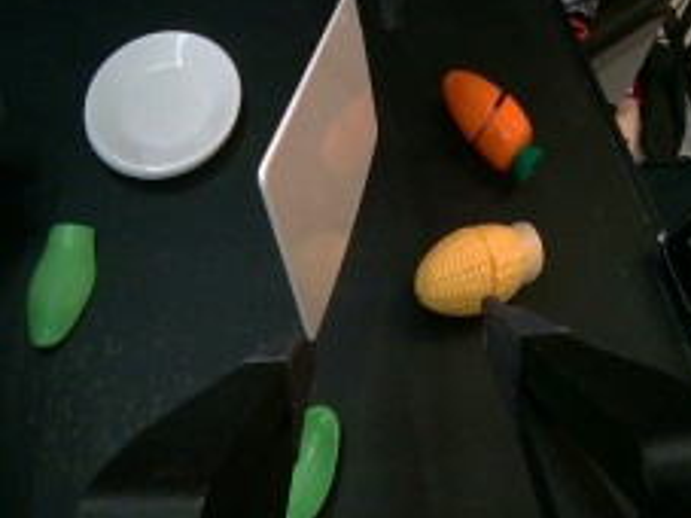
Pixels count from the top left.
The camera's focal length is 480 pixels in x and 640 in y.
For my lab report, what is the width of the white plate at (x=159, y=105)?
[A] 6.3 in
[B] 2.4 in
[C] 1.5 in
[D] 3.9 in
D
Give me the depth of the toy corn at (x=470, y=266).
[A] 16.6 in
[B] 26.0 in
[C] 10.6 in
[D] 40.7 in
C
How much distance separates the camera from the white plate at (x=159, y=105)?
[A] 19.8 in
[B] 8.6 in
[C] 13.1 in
C
